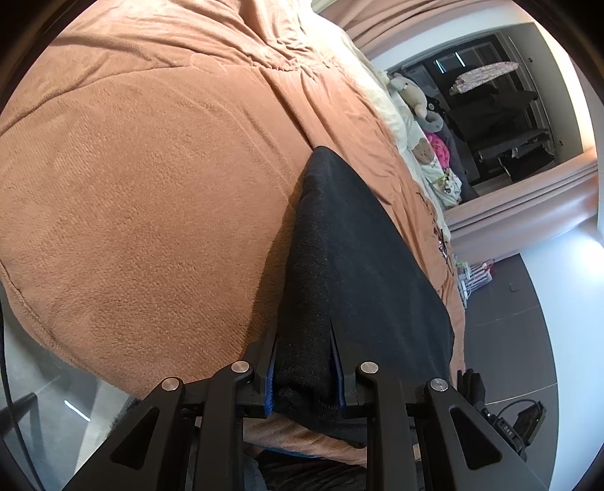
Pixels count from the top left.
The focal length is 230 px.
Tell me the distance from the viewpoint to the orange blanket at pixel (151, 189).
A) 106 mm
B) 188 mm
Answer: A) 106 mm
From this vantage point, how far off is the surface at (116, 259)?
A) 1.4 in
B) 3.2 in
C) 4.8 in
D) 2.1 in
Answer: B) 3.2 in
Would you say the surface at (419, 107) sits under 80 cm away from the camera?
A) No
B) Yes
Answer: A) No
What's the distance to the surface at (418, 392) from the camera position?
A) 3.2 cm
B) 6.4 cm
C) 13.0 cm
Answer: B) 6.4 cm
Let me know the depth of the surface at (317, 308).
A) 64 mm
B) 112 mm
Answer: B) 112 mm
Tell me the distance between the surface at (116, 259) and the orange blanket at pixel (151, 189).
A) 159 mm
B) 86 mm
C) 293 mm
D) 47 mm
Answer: D) 47 mm
